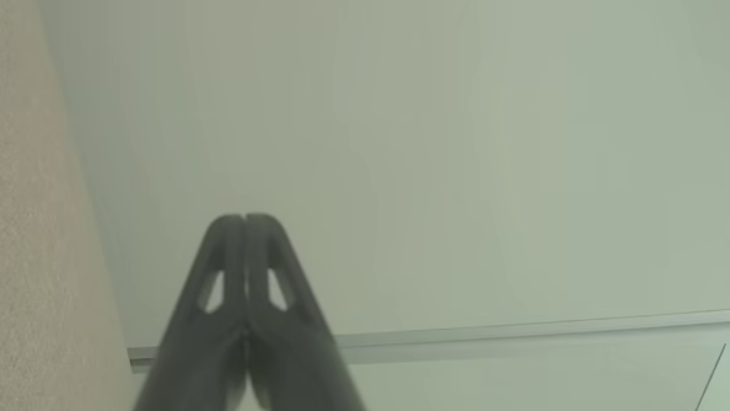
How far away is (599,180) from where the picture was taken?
2.936ft

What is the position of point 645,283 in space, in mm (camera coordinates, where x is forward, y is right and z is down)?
(1009, 425, 120)

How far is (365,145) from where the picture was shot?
82.7 cm

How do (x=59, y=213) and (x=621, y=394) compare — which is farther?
(x=621, y=394)

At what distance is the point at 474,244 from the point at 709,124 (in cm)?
33.7

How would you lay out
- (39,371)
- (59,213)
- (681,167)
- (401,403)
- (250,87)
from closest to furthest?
(39,371), (59,213), (250,87), (681,167), (401,403)

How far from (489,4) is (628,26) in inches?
6.74

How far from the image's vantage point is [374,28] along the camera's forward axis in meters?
0.747

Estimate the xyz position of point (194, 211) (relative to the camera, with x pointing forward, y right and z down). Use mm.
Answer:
(842, -244, 9)

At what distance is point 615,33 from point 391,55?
26.8cm

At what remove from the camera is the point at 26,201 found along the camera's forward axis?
0.311 m

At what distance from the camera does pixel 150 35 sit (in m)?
0.708

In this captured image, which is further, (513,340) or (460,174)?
(513,340)

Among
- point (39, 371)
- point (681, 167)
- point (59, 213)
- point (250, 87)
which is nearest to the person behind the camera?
point (39, 371)

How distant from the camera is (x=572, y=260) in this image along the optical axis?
967 mm

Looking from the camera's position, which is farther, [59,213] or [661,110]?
[661,110]

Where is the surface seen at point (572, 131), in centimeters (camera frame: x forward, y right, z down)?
(84.7, 26.9, -9.9)

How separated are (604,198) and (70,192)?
0.743m

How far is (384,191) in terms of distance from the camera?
86.7 cm

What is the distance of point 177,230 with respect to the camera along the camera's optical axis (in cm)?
85.6

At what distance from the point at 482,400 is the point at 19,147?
38.22 inches

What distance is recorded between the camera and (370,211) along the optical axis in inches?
34.75

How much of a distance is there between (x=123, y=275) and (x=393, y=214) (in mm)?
420
